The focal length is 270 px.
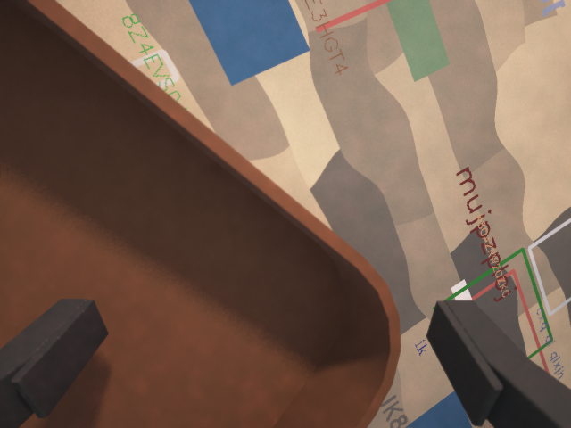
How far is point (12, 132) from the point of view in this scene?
88mm

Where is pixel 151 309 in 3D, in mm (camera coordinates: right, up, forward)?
(-52, -37, 104)

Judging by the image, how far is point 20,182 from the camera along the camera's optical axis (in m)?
0.09

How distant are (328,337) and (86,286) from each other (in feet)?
0.33

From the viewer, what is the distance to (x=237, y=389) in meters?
0.12

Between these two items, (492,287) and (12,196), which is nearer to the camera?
(12,196)

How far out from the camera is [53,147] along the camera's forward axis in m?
0.09

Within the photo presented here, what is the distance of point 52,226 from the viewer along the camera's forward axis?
9.4 centimetres

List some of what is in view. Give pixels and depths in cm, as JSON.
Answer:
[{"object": "tray", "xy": [171, 252], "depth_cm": 10.4}]

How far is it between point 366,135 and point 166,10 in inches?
3.59

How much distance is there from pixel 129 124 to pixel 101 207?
0.03 m

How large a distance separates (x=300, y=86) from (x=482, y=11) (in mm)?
98

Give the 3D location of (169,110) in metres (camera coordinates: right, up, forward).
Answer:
(-0.029, 0.026, 0.068)

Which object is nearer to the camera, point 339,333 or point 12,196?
point 12,196

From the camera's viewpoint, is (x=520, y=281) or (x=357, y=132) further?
(x=520, y=281)

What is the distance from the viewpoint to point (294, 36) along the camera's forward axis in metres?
0.11

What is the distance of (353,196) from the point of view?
0.12m

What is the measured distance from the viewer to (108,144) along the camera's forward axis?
9.5cm
